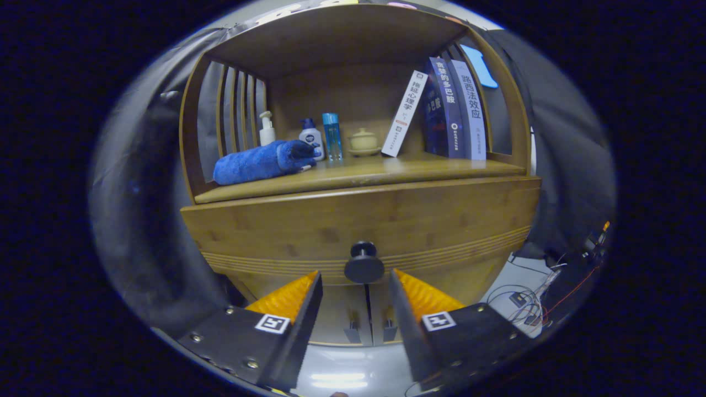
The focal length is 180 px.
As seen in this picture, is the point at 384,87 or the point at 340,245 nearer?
the point at 340,245

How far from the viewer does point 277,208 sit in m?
0.183

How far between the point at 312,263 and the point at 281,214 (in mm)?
80

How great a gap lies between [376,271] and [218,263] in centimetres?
26.3

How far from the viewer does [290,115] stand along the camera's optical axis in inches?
18.38

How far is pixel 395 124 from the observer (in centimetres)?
33.4

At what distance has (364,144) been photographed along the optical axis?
16.22 inches

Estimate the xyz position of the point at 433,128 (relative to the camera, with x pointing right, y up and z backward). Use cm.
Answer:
(17.7, 20.7, -35.6)

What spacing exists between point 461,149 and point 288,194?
0.318 meters

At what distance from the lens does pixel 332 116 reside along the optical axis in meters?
0.398

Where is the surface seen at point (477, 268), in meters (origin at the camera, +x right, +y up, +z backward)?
(0.207, -0.124, -0.243)

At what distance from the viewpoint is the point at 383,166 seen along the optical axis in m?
0.250

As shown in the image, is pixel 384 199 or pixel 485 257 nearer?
pixel 384 199

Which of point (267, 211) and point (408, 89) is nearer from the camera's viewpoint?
point (267, 211)

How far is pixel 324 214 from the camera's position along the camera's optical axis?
0.188 meters

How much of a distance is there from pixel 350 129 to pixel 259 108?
0.296 metres

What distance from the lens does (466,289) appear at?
27.1 centimetres

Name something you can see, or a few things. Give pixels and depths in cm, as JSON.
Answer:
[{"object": "table", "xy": [441, 168], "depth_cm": 20.1}, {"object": "single drawer", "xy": [441, 215], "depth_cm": 19.0}]
